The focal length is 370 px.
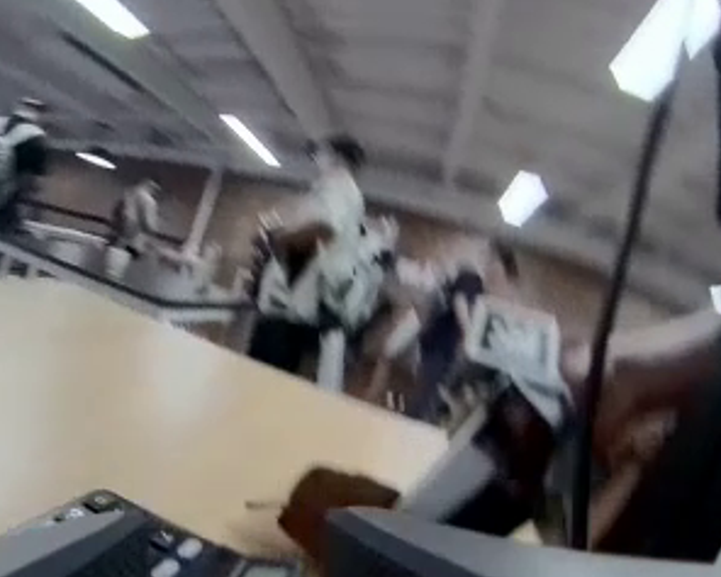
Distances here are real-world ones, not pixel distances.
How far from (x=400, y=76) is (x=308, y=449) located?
3565 millimetres

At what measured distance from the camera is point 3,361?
0.873ft

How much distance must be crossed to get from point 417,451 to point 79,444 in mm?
453

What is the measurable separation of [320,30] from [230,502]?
3440 mm

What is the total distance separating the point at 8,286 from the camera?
19.82 inches

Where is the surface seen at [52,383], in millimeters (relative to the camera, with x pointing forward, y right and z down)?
(279, -313, 96)

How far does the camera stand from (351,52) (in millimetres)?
3026

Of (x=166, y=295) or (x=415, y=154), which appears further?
(x=415, y=154)

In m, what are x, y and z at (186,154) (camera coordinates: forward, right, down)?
(4.409, -2.202, -1.874)

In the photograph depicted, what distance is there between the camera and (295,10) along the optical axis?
2.57 metres

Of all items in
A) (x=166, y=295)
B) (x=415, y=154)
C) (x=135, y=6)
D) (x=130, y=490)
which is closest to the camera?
(x=130, y=490)

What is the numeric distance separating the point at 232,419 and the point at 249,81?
428.8cm

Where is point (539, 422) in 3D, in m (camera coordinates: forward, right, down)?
(0.235, 0.120, 0.082)

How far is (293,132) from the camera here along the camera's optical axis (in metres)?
4.91

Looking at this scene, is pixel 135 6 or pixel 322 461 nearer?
pixel 322 461

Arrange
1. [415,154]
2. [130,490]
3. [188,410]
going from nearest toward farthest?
1. [130,490]
2. [188,410]
3. [415,154]

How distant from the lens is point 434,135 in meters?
4.19

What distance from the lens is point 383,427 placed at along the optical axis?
0.58 metres

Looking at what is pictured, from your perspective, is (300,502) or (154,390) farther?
(154,390)

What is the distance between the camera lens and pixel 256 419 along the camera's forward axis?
0.43 metres

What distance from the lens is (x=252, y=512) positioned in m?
0.25

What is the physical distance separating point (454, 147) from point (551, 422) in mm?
4078

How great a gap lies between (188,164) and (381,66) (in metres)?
2.74
